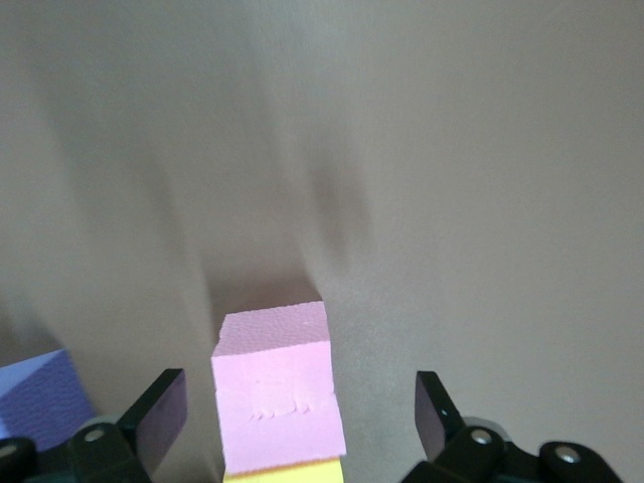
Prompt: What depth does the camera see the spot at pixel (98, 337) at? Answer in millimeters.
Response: Estimated at 235 mm.

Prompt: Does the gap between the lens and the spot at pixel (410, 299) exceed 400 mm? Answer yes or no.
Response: No

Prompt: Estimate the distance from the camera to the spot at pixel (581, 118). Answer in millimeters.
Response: The depth is 235 mm.

